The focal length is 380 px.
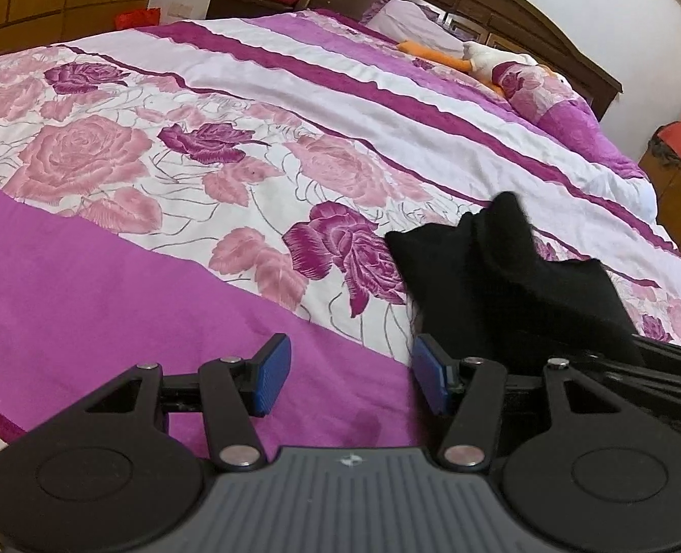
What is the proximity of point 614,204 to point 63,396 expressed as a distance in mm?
994

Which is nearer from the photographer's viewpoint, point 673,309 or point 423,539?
point 423,539

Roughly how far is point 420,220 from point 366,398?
20.0 cm

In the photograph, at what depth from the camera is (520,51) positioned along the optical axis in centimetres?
170.6

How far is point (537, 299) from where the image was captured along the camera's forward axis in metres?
0.18

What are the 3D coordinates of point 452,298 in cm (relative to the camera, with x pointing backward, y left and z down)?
(-23.2, -7.0, 1.4)

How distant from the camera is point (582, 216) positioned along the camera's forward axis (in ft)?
1.70

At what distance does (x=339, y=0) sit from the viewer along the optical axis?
163.3 cm

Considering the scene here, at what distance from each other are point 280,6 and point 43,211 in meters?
1.92

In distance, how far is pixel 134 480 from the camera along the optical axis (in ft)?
0.17

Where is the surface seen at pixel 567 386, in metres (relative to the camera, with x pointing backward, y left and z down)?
(-0.084, -0.059, 0.030)

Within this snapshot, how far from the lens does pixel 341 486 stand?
0.06 meters

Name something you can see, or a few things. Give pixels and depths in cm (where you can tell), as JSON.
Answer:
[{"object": "small black garment", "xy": [497, 290]}, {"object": "flowered purple bedspread", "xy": [149, 265], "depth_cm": 19.6}]

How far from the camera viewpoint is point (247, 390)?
10.2cm

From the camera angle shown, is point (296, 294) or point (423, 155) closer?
point (296, 294)

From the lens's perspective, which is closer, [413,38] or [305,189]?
[305,189]

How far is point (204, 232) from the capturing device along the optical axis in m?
0.23

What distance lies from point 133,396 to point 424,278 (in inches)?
7.93
